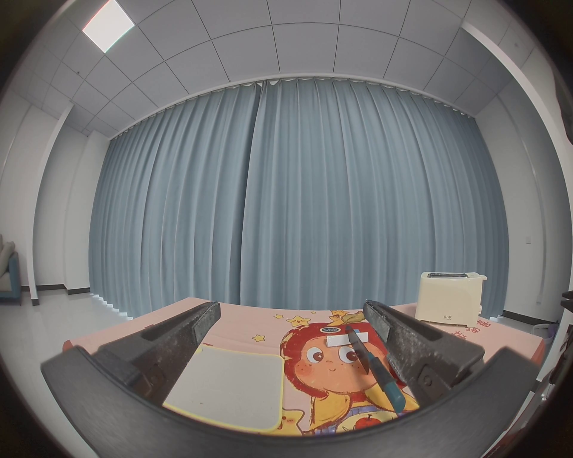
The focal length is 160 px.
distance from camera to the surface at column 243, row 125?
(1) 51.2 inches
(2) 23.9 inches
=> (1) 51.2 inches
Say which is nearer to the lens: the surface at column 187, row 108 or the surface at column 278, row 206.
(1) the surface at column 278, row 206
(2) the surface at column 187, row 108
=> (1) the surface at column 278, row 206
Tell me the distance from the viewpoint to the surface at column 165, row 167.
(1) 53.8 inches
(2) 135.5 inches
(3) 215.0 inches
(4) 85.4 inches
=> (1) 53.8 inches
